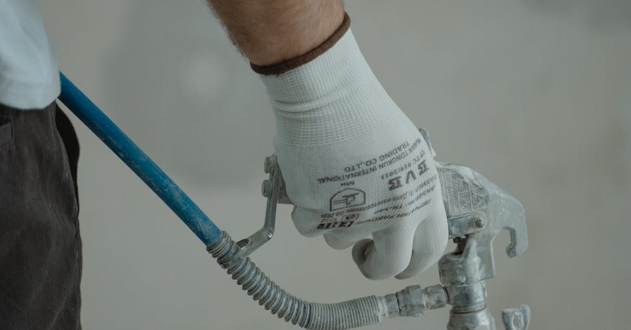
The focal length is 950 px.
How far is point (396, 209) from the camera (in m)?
0.765
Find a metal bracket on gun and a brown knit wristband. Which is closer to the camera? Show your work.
Metal bracket on gun: pixel (271, 208), depth ~ 78.6 cm
Brown knit wristband: pixel (306, 56), depth ~ 70.7 cm
Comparison: 70.7 < 78.6
Closer to the camera: brown knit wristband
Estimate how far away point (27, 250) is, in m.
0.617
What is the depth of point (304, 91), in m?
0.721
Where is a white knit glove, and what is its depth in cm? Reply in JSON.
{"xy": [357, 164], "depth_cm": 74.2}
